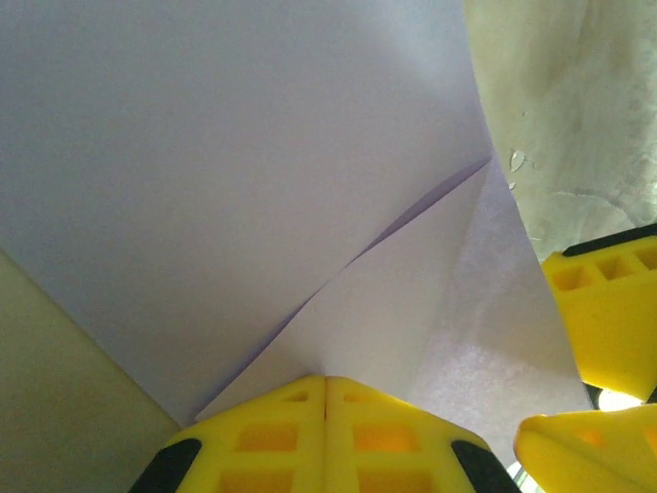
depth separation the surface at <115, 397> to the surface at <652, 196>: 199 millimeters
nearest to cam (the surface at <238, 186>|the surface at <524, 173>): The surface at <238, 186>
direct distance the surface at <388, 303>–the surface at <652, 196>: 260 millimeters
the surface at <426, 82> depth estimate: 91 millimeters
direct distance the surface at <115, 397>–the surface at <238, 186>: 39 millimeters
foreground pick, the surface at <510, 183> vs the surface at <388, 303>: The surface at <388, 303>
